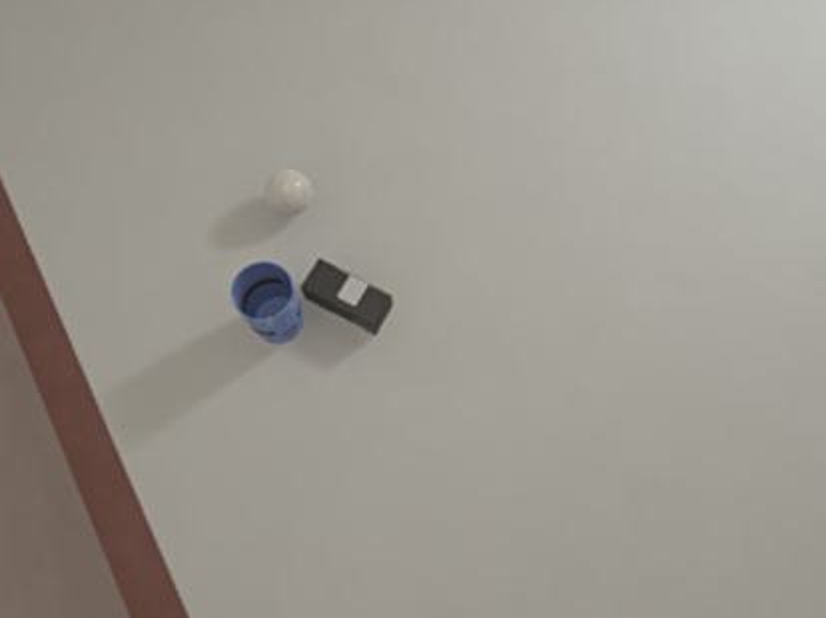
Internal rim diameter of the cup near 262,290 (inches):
1.9
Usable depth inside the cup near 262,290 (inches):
2.8
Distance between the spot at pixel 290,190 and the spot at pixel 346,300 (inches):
4.4
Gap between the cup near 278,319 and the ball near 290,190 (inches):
2.8
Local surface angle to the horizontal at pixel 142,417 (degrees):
0
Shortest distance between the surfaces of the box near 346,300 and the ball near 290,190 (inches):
2.1
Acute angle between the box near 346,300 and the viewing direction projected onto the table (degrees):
60
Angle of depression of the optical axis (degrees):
71
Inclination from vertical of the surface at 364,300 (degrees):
90
